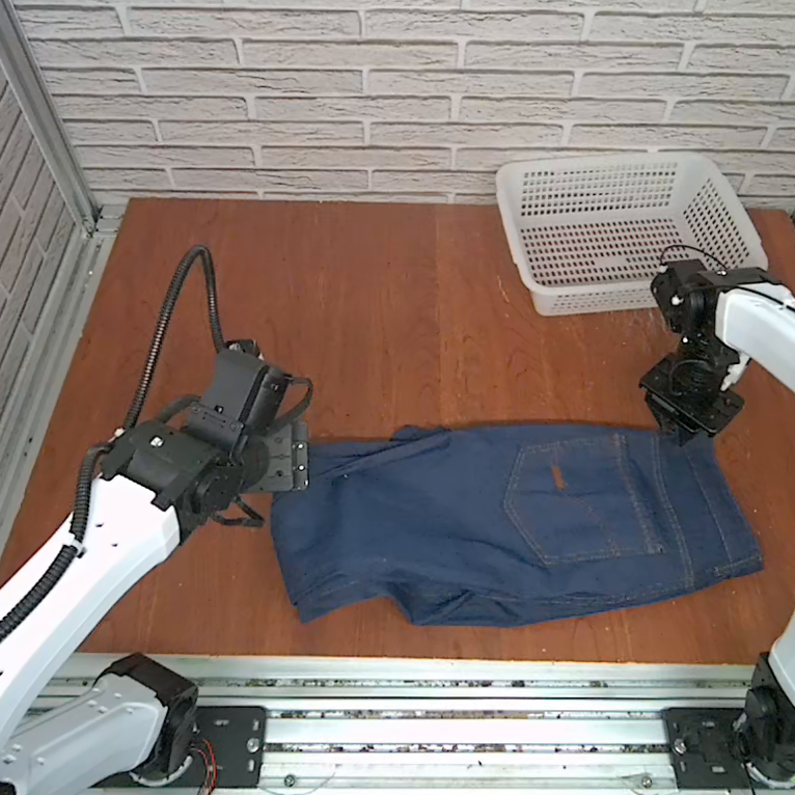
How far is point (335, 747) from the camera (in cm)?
76.6
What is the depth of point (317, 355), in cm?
107.4
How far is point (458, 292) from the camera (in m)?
1.150
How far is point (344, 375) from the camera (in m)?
1.065
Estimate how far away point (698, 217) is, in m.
1.200
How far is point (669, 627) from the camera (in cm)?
84.5
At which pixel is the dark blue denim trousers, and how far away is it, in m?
(431, 527), 0.877 m
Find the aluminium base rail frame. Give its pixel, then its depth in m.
(368, 752), 0.765 m
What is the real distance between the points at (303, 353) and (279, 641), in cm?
38.4
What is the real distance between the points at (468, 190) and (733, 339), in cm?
62.8
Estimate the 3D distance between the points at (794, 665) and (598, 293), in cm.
51.5
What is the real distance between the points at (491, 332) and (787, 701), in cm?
57.6
